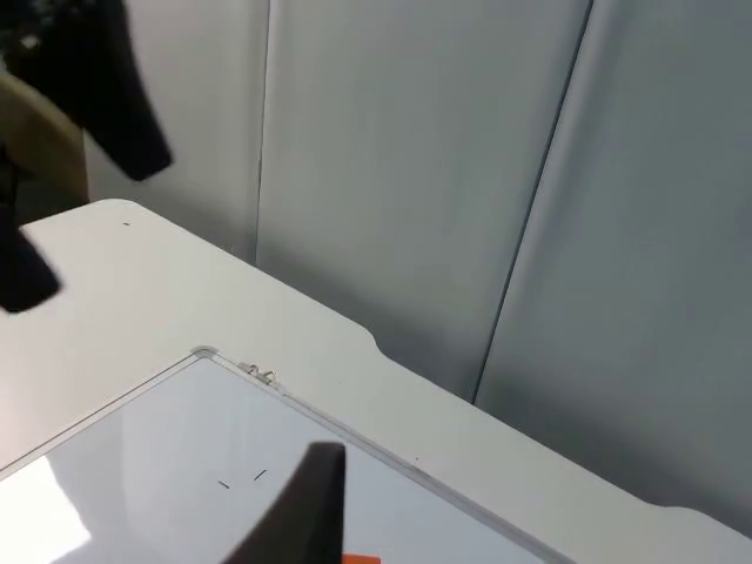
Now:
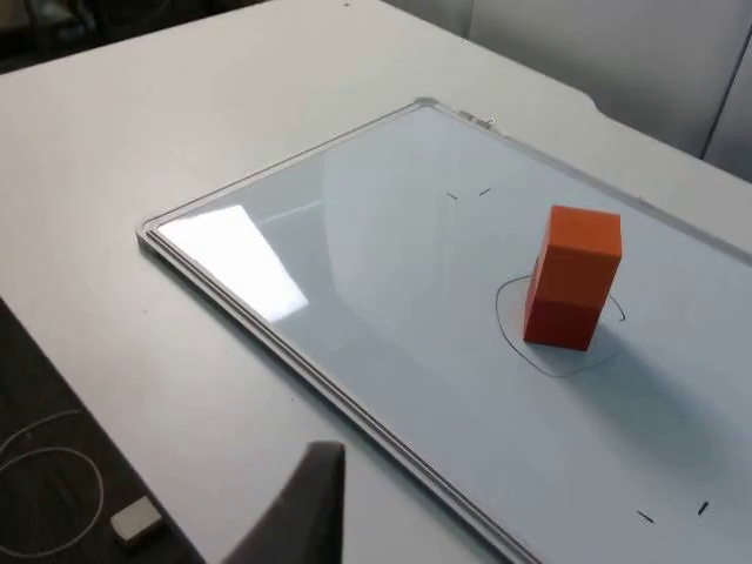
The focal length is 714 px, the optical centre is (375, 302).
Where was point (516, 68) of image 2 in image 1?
[300, 301]
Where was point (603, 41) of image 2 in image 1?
[380, 279]
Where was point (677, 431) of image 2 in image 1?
out of view
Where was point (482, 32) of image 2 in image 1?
[269, 254]
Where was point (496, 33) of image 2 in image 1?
[282, 257]
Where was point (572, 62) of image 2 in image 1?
[354, 293]
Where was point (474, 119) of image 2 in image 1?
[253, 372]
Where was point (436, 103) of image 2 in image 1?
[215, 354]
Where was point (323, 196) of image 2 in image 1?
[77, 497]
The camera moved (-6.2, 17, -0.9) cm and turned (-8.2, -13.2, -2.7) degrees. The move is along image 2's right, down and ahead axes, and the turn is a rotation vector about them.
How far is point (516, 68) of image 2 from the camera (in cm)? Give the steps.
Match in image 1: (300, 301)
Lens distortion: small
Without the rotation = (300, 301) rotated by (8.2, 13.2, 2.7) degrees = (468, 198)
Parallax in y = 198 - 68 = 130 px
Pixels from centre = 198 - 302 = -104 px
Depth = (focal length * move down - pixels from centre * move ahead) / parallax = (714 * 17 - (-104) * (-0.9)) / 130 = (12138 - 93.6) / 130 = 12044.4 / 130 = 92.6 cm
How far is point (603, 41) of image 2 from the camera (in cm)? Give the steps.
Match in image 1: (380, 279)
Lens distortion: small
Without the rotation = (380, 279) rotated by (8.2, 13.2, 2.7) degrees = (553, 177)
Parallax in y = 177 - 41 = 136 px
Pixels from centre = 177 - 302 = -125 px
Depth = (focal length * move down - pixels from centre * move ahead) / parallax = (714 * 17 - (-125) * (-0.9)) / 136 = (12138 - 112.5) / 136 = 12025.5 / 136 = 88.4 cm
